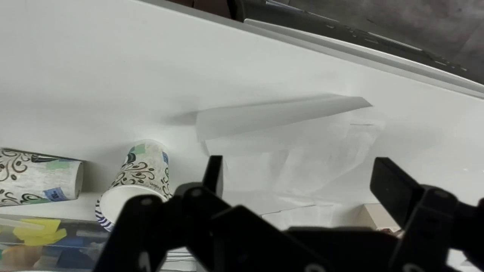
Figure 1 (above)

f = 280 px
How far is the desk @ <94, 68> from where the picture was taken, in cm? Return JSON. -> {"result_cm": 36.0}
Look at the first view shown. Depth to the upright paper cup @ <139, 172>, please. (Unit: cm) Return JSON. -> {"result_cm": 36.5}
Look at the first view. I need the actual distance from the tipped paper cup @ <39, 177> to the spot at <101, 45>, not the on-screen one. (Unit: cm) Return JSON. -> {"result_cm": 20.6}
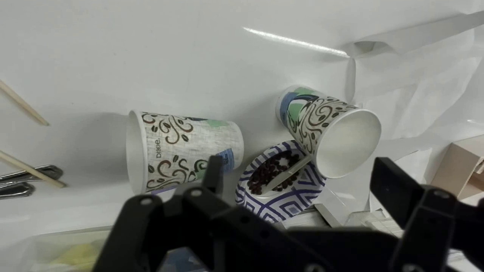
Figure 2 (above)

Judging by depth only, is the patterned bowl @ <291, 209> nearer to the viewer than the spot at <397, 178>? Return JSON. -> {"result": false}
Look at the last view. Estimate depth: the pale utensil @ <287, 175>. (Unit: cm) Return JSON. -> {"result_cm": 41.9}
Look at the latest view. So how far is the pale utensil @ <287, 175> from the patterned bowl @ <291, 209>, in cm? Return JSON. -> {"result_cm": 6.8}
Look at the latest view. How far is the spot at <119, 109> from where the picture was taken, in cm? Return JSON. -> {"result_cm": 29.8}
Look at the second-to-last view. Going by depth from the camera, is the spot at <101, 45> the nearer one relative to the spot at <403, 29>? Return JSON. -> {"result": true}
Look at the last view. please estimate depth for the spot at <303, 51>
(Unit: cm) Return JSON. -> {"result_cm": 35.1}
